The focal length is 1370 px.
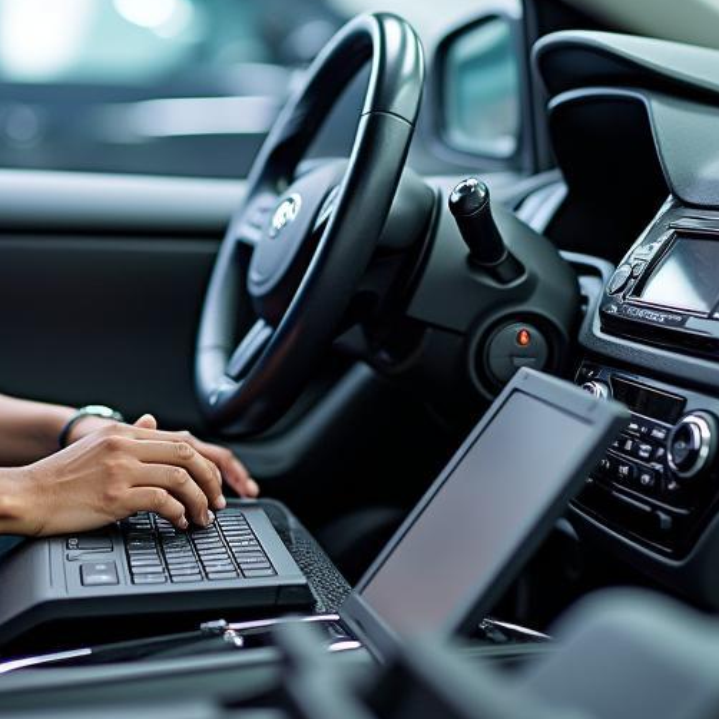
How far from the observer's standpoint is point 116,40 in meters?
5.72

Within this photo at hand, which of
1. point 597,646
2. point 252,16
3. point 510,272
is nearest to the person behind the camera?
point 597,646

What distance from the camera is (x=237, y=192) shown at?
7.38 feet

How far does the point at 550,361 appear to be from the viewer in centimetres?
156

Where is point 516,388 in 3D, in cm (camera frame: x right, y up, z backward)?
(14, -2, -123)

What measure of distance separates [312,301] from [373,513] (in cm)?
63

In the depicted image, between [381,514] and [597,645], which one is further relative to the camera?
[381,514]

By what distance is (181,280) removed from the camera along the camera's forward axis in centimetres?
219

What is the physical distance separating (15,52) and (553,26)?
13.0 ft

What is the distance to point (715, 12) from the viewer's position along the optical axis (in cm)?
178

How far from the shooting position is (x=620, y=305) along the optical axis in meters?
1.47

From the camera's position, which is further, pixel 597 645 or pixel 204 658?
pixel 204 658

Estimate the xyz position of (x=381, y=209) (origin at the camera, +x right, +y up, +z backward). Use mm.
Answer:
(23, 154, -1404)

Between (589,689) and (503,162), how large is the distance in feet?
5.37

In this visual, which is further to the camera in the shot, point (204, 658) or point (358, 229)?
point (358, 229)

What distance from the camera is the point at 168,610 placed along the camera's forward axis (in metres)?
1.21

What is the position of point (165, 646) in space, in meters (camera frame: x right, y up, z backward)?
(-0.16, -0.24, -1.14)

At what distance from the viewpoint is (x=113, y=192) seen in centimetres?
221

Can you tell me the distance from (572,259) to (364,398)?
50cm

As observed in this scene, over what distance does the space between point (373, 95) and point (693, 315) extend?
15.4 inches

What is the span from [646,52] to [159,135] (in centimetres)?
434

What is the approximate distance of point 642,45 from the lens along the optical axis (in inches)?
62.9

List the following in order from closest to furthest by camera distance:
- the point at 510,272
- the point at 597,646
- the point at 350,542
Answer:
the point at 597,646 → the point at 510,272 → the point at 350,542
